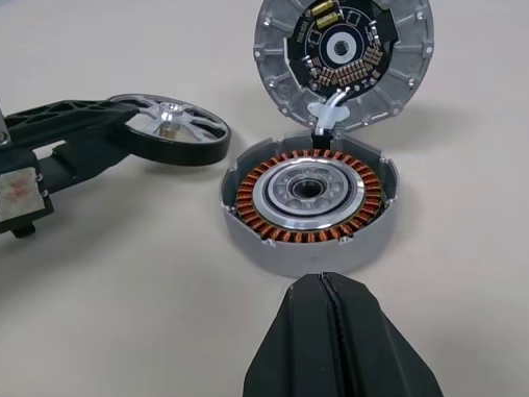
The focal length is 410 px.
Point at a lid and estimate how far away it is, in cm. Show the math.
Position in the image: (343, 58)
Opposite edges: (256, 62), (428, 62)
Apparent span = 428 − 256 = 172 px
Physical span ≈ 9.0 cm
Distance from the camera = focal length × physical span ÷ apparent span = 410 × 9.0 ÷ 172 = 21.5 cm
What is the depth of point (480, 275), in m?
0.19
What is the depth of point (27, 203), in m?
0.20
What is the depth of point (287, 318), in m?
0.07
